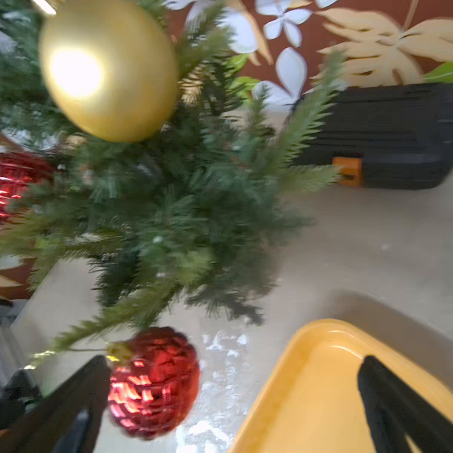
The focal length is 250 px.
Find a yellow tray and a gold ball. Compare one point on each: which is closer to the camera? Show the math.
Yellow tray: at (307, 414), depth ≈ 29.6 cm
Gold ball: at (108, 60), depth ≈ 10.0 cm
Depths: 10.0 < 29.6
Answer: gold ball
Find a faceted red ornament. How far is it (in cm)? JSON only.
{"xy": [153, 392], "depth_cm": 13.6}
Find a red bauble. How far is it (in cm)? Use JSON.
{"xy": [2, 176], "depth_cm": 16.2}
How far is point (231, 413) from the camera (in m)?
0.33
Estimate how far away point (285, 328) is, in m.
0.35
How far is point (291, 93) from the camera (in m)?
0.57
